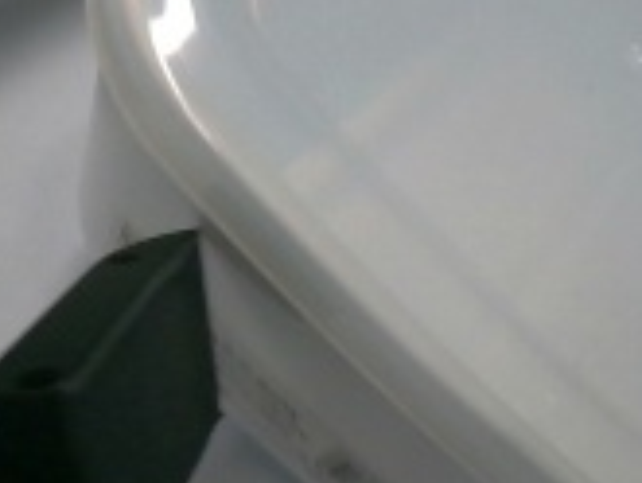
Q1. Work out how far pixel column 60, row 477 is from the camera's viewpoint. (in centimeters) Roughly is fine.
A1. 7 cm

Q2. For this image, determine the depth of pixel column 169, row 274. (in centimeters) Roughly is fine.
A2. 9 cm

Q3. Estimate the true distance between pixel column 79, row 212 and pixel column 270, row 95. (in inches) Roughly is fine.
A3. 3 in

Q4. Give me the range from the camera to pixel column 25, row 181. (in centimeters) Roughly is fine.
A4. 16 cm

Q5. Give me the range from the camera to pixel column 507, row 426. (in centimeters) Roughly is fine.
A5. 10 cm

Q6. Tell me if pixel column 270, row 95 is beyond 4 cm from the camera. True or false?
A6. true

